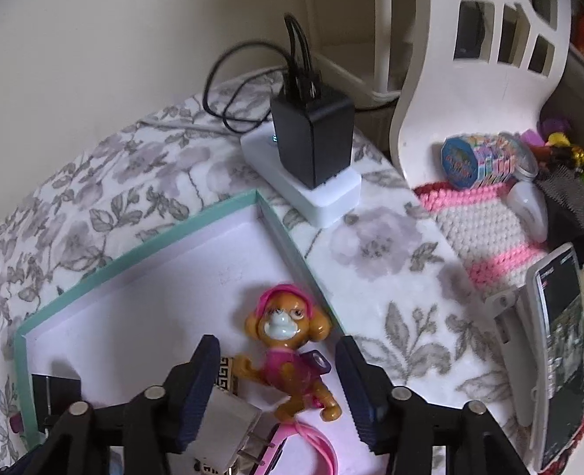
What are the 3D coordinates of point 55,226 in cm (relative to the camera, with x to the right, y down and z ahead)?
(-30.9, -2.6, 25.7)

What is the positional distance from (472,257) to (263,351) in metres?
0.188

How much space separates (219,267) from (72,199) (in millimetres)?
267

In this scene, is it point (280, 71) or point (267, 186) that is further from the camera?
point (280, 71)

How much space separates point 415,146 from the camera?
0.238 m

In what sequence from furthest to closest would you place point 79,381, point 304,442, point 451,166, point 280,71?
point 280,71
point 451,166
point 79,381
point 304,442

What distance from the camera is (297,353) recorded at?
5.24 inches

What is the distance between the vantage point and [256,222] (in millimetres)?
216

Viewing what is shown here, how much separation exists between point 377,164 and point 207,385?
0.756 feet

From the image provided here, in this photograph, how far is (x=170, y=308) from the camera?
0.184 m

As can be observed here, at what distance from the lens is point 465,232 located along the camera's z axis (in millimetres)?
209

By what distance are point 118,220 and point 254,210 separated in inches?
5.95

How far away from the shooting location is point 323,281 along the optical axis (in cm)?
18.8

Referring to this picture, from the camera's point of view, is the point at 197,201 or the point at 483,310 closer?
the point at 483,310

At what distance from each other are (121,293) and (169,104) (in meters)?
0.341

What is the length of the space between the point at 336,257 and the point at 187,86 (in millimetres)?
383

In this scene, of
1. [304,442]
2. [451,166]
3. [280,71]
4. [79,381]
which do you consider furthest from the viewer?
[280,71]

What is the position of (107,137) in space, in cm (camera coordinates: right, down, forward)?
(-30.6, -18.2, 36.1)

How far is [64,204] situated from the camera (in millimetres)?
276

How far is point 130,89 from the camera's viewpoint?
0.333 meters

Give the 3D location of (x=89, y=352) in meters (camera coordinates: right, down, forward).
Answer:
(-0.172, 0.093, 0.167)

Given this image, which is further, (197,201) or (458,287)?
(197,201)

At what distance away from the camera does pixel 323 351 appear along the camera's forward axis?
159 mm
